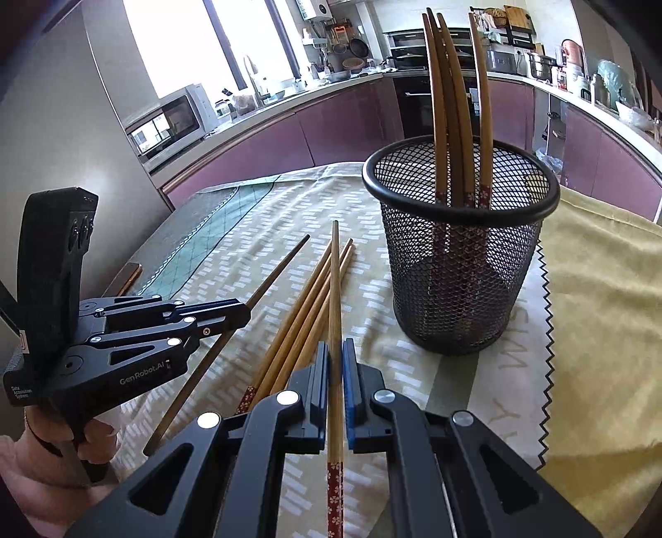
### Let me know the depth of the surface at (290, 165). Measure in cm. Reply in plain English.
The surface at (290, 165) is at a depth of 103.0 cm.

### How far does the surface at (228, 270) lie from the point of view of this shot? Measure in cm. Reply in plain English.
The surface at (228, 270) appears at a camera distance of 24.9 cm.

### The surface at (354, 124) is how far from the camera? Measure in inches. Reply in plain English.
The camera sees the surface at (354, 124) at a depth of 57.5 in.

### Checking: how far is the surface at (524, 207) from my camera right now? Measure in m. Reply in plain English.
The camera is separated from the surface at (524, 207) by 0.061 m.

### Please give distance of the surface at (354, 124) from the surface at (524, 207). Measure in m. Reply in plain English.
From the surface at (354, 124) to the surface at (524, 207) it is 1.760 m.

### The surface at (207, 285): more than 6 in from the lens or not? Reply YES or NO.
YES

